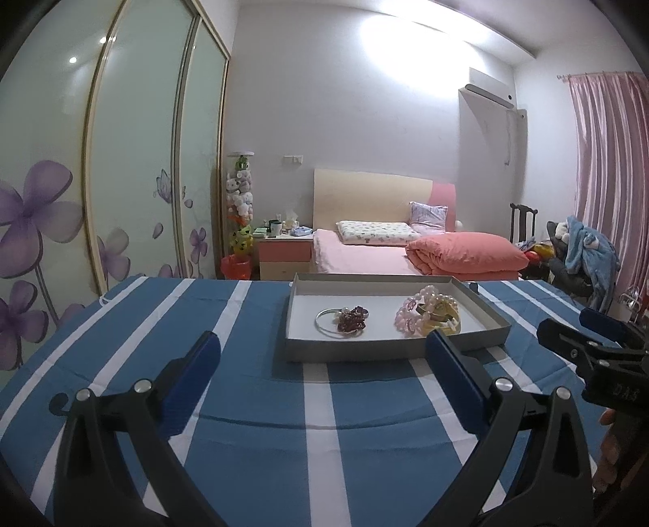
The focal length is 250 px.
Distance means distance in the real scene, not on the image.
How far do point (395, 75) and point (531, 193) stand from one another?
212.7 cm

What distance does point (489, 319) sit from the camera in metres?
0.344

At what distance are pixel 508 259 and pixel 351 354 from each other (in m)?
1.427

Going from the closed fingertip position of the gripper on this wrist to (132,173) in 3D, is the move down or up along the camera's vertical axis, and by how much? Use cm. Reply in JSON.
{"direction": "up", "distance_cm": 46.8}

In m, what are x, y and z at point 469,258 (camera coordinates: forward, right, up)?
(1.206, 0.804, 0.031)

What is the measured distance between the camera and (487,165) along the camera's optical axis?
7.601 ft

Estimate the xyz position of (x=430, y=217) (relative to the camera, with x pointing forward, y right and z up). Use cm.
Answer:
(223.3, 103.4, 45.5)

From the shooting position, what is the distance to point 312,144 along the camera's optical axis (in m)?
2.135

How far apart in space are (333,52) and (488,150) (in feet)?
6.744

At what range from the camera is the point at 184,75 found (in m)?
1.055

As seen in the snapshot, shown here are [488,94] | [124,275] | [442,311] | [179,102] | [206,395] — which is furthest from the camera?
[488,94]

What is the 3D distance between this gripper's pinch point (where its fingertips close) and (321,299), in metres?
0.312

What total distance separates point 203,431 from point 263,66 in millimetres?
2705

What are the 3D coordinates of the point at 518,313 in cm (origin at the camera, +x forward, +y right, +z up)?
(38.6, 39.8, -10.1)

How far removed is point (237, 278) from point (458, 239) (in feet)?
5.471

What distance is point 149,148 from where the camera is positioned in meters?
0.965

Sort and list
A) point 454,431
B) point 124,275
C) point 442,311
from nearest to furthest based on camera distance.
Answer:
point 454,431 < point 442,311 < point 124,275

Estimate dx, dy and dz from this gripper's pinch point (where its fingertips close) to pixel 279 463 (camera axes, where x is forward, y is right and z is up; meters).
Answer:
(0.023, -0.036, -0.128)

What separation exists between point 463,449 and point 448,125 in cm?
287.7

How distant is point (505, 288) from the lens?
1.679 feet

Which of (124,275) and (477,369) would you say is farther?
(124,275)

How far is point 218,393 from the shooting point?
0.221 metres

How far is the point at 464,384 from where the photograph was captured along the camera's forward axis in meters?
0.070

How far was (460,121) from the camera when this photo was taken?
2137mm

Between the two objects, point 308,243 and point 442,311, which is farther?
point 308,243

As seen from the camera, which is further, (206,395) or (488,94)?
(488,94)

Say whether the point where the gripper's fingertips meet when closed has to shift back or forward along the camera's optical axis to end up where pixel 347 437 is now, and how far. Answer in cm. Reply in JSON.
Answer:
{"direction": "forward", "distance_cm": 5.3}
